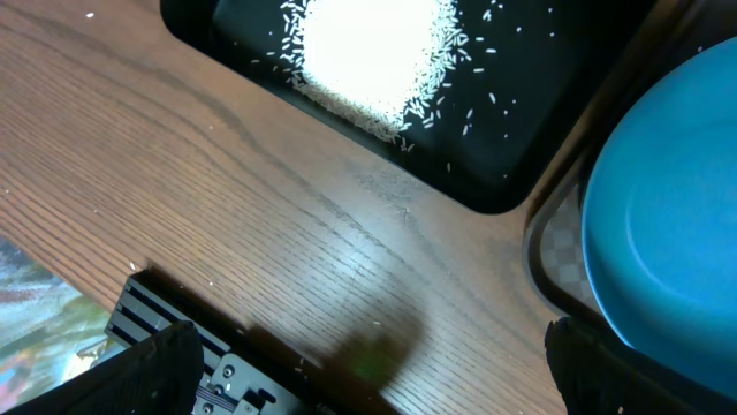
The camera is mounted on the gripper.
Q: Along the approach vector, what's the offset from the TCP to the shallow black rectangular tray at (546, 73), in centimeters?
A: 18.6 centimeters
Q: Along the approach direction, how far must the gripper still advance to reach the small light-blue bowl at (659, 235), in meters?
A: 0.137 meters
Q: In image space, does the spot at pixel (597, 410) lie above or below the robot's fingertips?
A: below
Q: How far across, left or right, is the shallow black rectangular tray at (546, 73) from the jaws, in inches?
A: 4.5 inches to the right
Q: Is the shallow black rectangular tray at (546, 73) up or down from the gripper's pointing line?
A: up
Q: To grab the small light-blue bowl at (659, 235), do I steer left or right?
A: right
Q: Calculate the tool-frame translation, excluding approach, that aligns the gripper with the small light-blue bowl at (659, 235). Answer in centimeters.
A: 18.7 centimeters to the right, 4.9 centimeters down
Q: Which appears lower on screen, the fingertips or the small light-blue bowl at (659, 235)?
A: the fingertips
